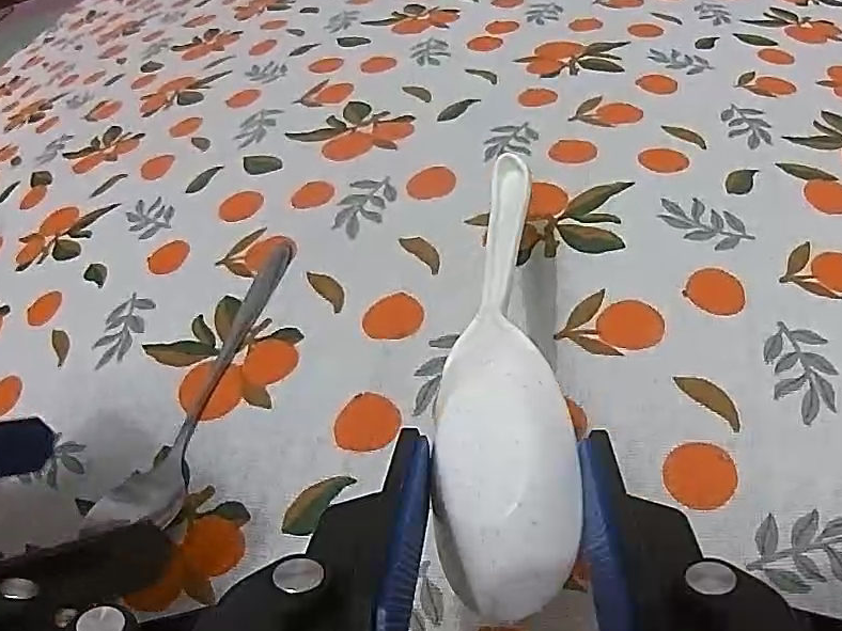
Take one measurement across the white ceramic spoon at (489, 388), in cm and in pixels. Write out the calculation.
Actual span ≈ 2.3 cm
Edges: (440, 388), (559, 388)
Span in the image = 559 - 440 = 119 px
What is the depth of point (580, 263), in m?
0.232
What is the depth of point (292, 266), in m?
0.246
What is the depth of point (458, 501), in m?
0.111
